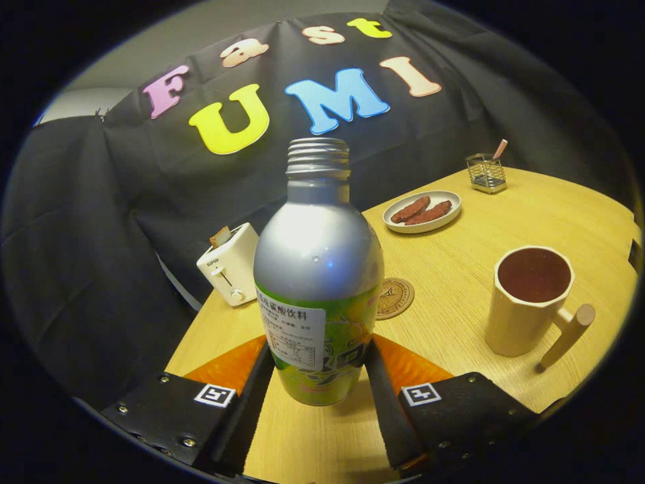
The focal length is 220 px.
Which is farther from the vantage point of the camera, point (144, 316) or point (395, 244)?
point (144, 316)

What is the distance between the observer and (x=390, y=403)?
0.065 m

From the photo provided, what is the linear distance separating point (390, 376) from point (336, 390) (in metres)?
0.054

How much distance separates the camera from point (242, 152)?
26.64 inches

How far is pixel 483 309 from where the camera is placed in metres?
0.225

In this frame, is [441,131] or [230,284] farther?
[441,131]

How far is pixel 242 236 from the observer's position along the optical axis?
488 mm

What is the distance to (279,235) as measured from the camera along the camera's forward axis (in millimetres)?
88

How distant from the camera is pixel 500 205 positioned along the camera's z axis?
394 millimetres

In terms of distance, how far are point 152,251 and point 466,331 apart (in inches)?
41.50

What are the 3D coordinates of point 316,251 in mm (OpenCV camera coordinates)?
(-2, 4, 82)

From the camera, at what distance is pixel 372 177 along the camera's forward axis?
2.443 ft

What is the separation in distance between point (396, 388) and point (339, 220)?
0.299ft

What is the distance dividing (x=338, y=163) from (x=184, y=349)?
0.586 metres

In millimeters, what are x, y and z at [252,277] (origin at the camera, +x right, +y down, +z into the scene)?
(-153, 87, 457)

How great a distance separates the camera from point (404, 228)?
45.7 cm

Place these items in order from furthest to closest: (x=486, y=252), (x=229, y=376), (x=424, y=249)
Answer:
(x=424, y=249) > (x=486, y=252) > (x=229, y=376)
